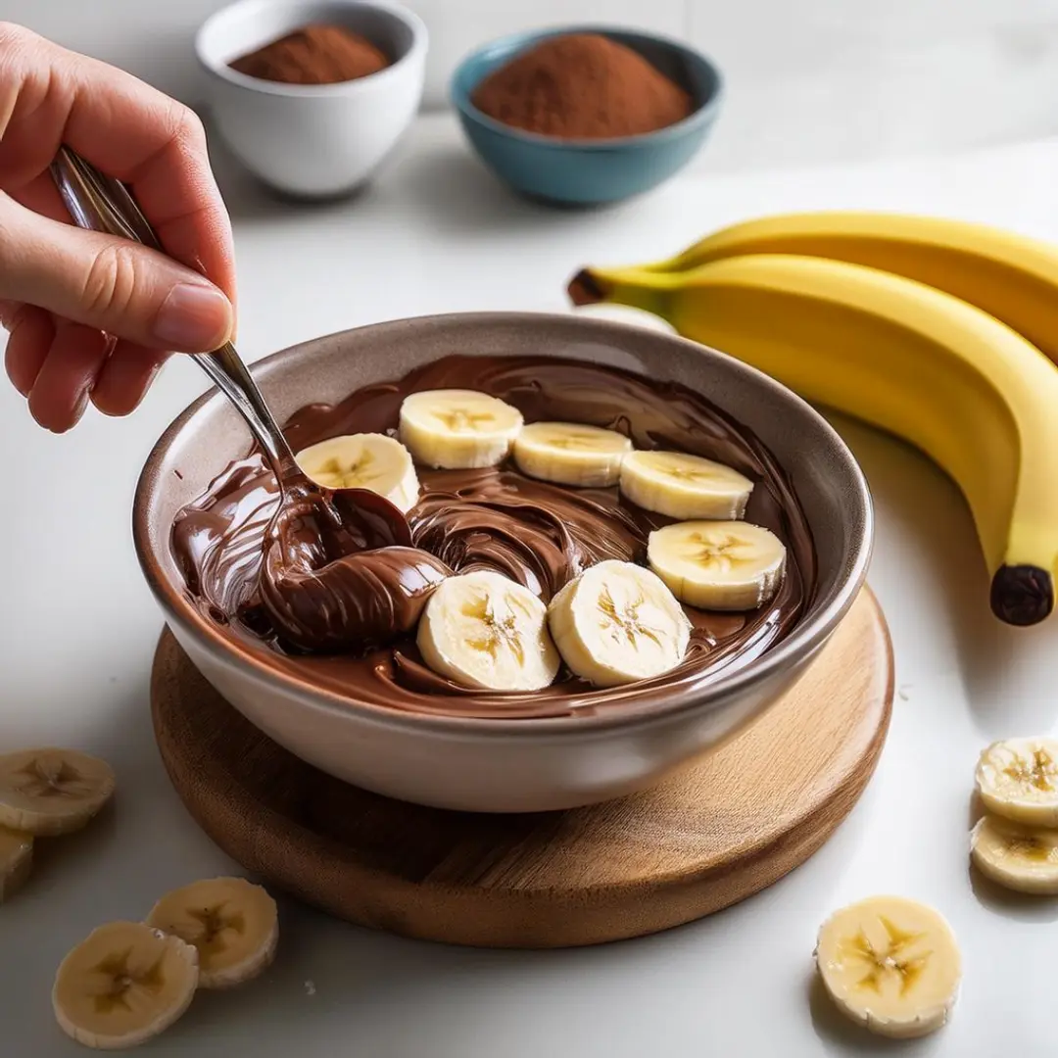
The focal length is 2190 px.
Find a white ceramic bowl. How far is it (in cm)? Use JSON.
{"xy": [476, 742], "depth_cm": 44.9}
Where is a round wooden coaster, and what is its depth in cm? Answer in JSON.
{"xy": [558, 848], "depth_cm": 49.3}
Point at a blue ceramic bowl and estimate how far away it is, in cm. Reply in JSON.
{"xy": [589, 157], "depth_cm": 76.8}
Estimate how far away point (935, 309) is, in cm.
63.9
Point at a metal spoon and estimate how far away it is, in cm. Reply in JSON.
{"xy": [235, 377], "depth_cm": 53.3}
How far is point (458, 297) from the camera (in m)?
0.747
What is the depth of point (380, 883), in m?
0.485
